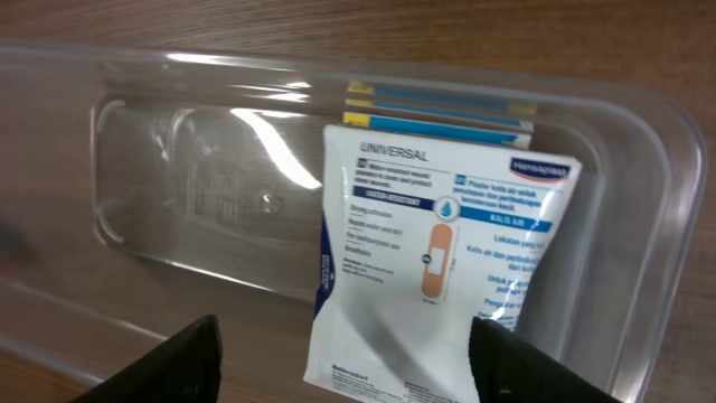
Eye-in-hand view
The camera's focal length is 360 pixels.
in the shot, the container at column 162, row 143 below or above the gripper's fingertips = above
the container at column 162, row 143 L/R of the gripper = left
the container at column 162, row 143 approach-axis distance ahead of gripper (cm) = 16.1
